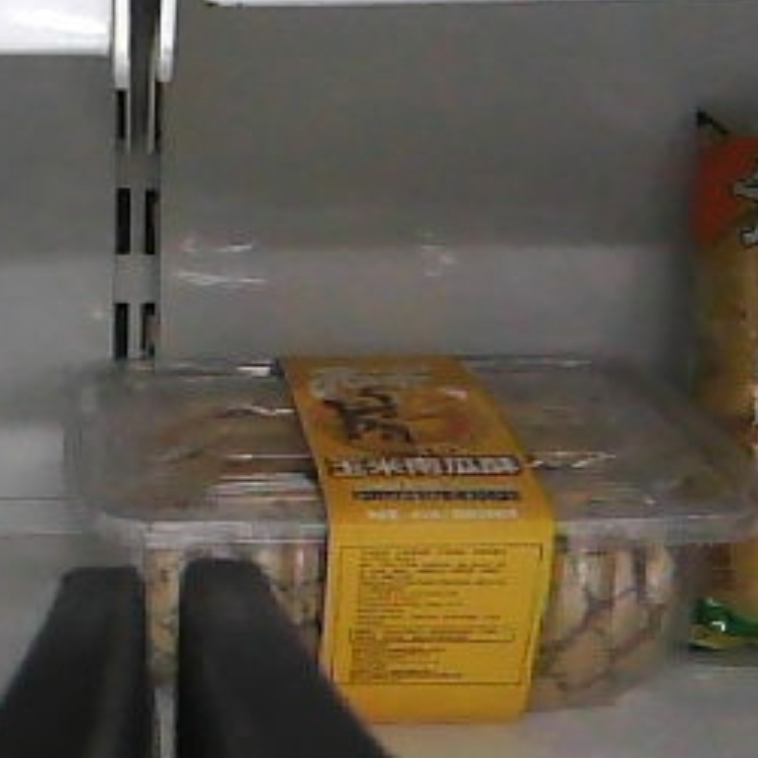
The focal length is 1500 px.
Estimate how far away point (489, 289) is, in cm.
63.3
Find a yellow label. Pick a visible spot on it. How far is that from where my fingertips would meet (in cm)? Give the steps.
Where the fingertips would meet: at (159, 671), depth ≈ 12.0 cm
Yellow label: at (441, 516), depth ≈ 48.8 cm
Forward = object depth − fingertip depth = 48.8 − 12.0 = 36.8 cm
Right of the fingertips ≈ 9.1 cm
Down from the fingertips ≈ 4.2 cm
Straight-line distance = √(forward² + right² + down²) = √(36.8² + 9.1² + 4.2²) = 38.1 cm
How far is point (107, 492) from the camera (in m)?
0.516
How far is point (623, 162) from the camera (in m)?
0.615
